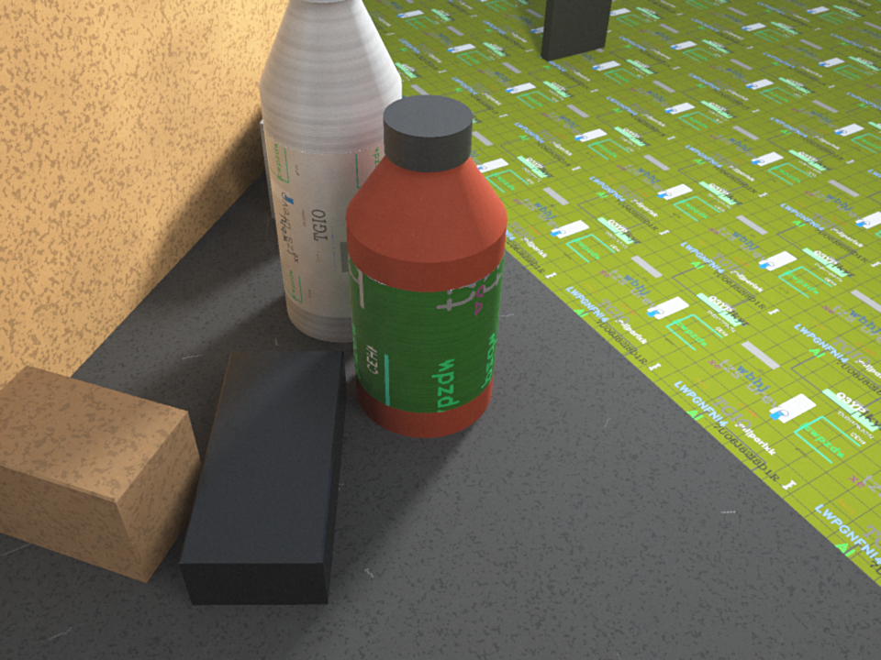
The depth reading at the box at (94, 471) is twenty-seven centimetres.
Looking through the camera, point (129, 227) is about thirty-eight centimetres away.
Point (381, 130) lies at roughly thirty-three centimetres from the camera.
